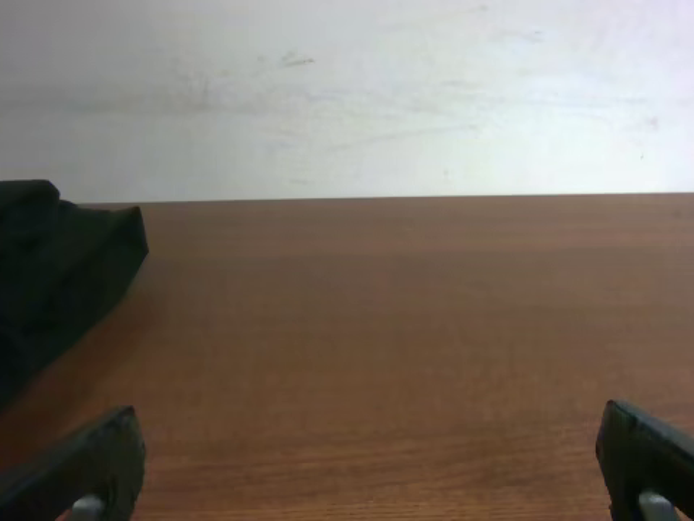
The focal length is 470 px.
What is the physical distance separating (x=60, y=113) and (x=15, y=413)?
0.384 metres

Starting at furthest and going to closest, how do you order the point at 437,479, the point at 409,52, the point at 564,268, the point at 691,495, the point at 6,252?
1. the point at 409,52
2. the point at 564,268
3. the point at 6,252
4. the point at 437,479
5. the point at 691,495

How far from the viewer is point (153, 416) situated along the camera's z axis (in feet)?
1.040

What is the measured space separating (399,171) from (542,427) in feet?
1.278

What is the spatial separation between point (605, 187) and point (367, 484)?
546 mm

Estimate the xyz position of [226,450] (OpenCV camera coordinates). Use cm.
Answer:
(-7.3, 11.6, 29.1)

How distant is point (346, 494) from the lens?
26.3 centimetres

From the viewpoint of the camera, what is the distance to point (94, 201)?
2.042ft

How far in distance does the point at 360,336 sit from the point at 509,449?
14.3 centimetres

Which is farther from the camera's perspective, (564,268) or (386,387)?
(564,268)

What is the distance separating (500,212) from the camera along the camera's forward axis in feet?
1.903

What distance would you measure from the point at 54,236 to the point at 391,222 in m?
0.338

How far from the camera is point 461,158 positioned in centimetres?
60.2

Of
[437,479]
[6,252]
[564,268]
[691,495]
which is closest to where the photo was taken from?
[691,495]

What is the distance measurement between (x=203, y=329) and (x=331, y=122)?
30.7 centimetres

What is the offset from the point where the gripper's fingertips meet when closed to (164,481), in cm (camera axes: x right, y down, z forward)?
(-10.9, 9.3, 17.9)

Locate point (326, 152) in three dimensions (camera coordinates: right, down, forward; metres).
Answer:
(-0.026, -0.136, 0.596)

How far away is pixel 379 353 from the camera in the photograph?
363mm

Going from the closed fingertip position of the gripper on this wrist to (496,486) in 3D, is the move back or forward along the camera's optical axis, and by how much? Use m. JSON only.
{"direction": "forward", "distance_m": 0.167}

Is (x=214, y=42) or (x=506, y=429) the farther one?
(x=214, y=42)

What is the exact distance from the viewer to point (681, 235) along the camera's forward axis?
1.693 feet

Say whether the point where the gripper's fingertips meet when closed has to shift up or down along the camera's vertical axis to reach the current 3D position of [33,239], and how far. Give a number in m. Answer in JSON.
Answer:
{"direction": "up", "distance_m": 0.049}

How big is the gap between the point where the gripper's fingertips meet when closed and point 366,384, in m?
0.246

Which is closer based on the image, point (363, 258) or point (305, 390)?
point (305, 390)

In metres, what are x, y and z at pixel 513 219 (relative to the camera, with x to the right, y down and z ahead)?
(0.204, -0.050, 0.563)

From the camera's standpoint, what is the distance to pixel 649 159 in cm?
60.5

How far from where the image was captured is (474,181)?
618 mm
